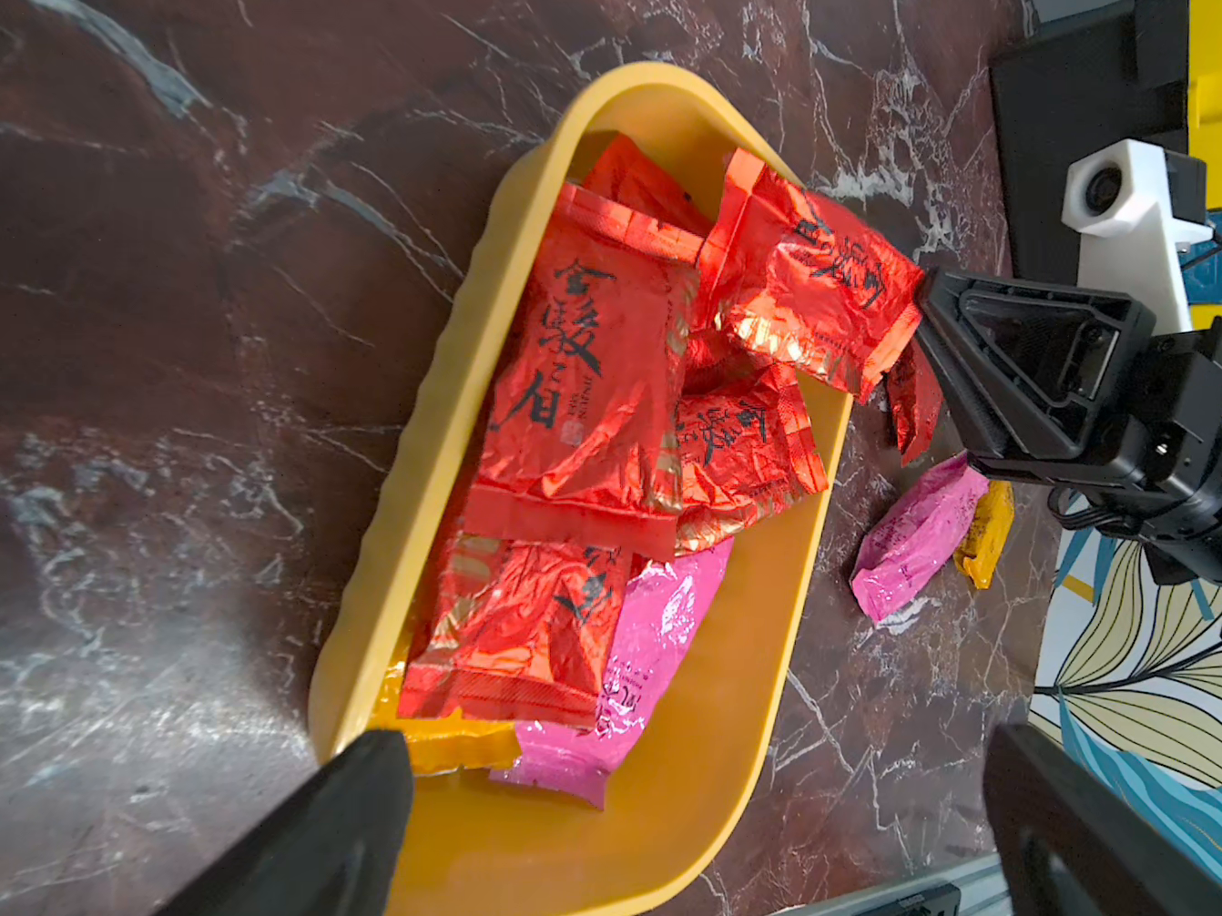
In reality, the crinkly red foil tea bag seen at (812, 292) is 2.2 inches wide.
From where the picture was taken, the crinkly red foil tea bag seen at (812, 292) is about 8.7 inches away.
